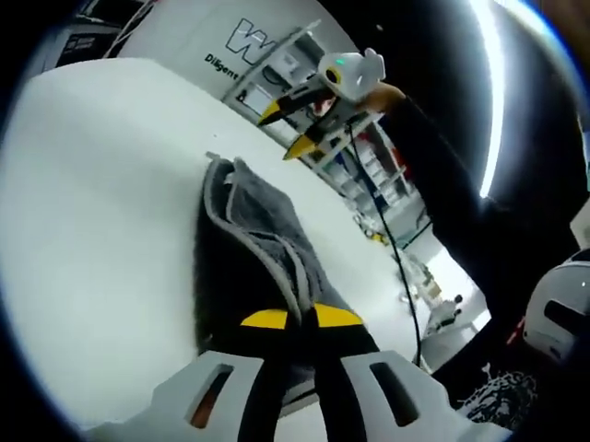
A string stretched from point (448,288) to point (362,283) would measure 5228 millimetres.
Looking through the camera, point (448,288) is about 3712 millimetres away.
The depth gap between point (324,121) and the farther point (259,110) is 1820 millimetres.
